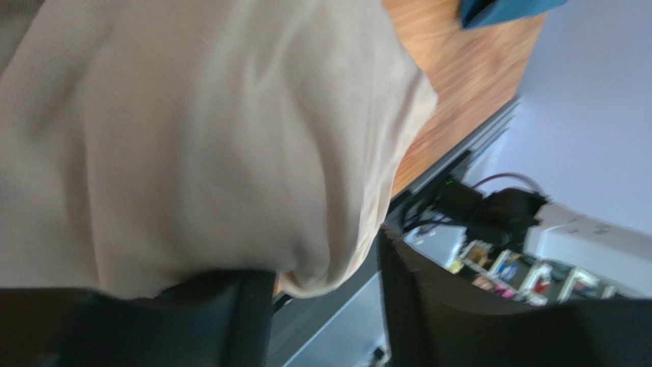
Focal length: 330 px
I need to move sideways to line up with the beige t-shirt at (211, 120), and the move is 3.7 cm to the left.
